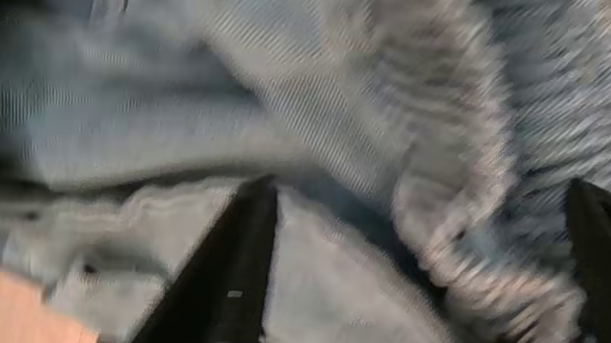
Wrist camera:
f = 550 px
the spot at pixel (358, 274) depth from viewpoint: 19.4 centimeters
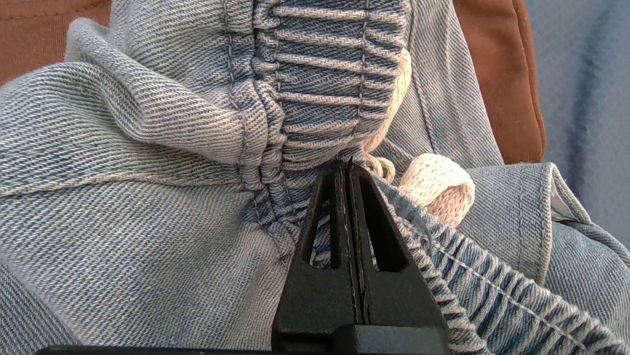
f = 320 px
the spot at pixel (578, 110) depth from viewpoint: 21.9 centimeters
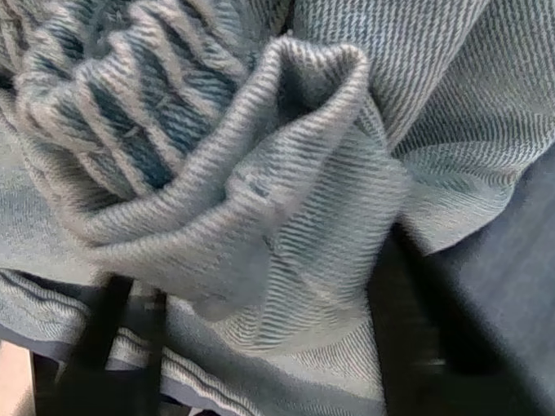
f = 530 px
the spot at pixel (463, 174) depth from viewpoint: 11.7 centimeters
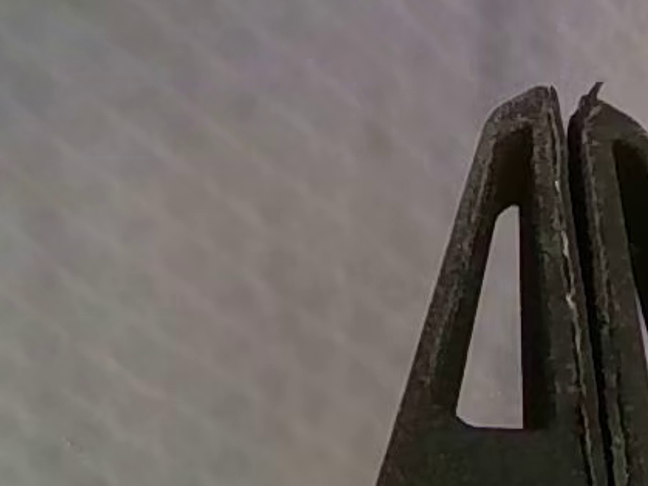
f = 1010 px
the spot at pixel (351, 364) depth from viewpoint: 16.5 centimeters
